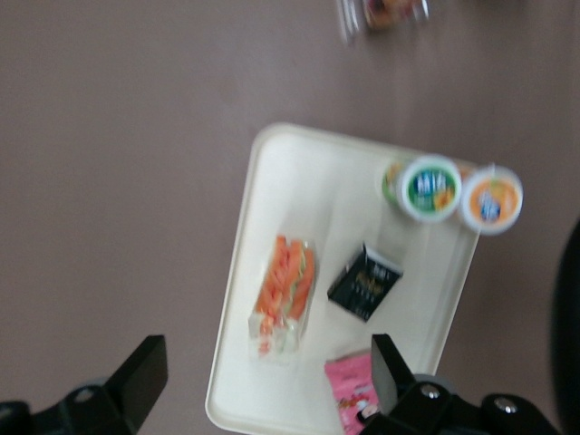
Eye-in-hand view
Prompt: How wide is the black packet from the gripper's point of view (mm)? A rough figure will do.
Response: about 52 mm

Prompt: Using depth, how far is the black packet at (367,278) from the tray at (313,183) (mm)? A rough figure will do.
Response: about 119 mm

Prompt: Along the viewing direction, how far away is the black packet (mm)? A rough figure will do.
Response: about 376 mm

